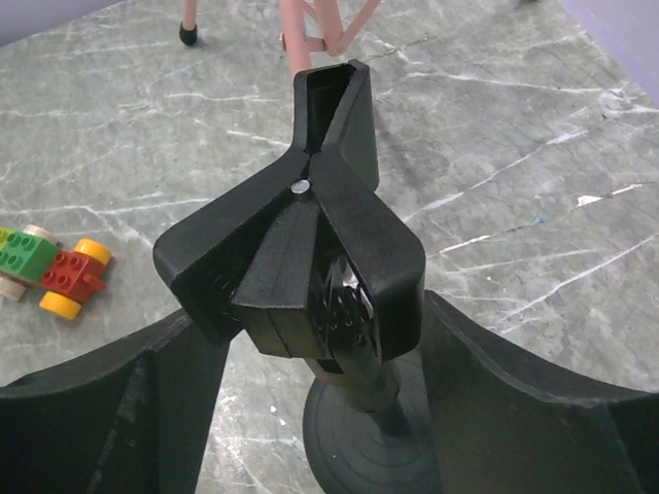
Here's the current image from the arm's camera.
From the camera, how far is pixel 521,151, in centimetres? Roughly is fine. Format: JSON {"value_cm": 35}
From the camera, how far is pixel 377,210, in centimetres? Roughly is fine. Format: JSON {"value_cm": 8}
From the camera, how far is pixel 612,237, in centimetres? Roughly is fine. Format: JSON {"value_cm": 30}
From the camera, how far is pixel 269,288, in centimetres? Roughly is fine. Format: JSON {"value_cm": 8}
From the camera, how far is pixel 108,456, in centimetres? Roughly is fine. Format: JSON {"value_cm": 7}
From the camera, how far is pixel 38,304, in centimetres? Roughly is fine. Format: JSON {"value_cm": 38}
